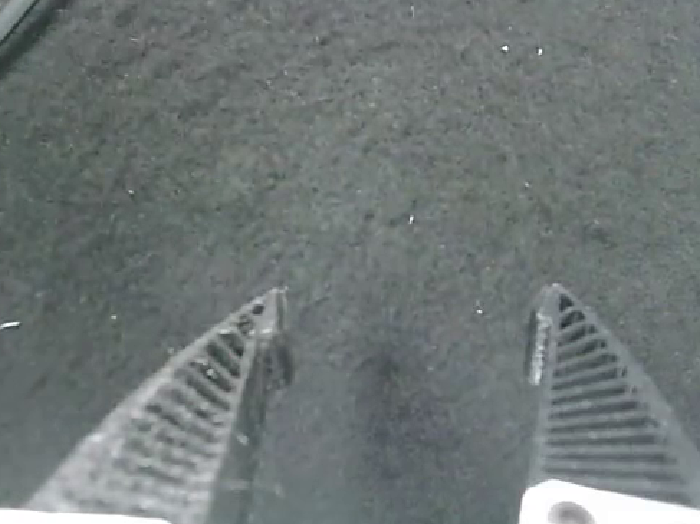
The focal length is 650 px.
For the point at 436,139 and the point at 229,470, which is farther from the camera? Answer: The point at 436,139
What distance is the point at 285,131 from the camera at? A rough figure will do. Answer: 175 millimeters
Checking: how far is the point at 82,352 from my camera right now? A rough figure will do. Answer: 158 millimeters
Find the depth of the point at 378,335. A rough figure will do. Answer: 163 millimeters
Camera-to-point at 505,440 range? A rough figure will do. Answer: 159 millimeters
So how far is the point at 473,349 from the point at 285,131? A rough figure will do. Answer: 76 millimeters
